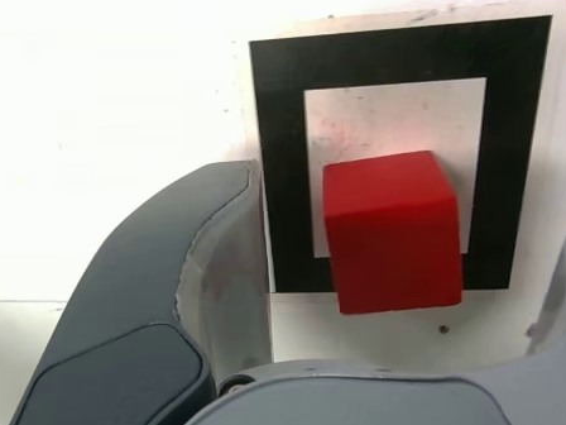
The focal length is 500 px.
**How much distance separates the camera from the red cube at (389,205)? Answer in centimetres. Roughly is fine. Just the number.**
15

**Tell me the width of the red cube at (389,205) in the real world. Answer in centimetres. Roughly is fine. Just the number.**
4

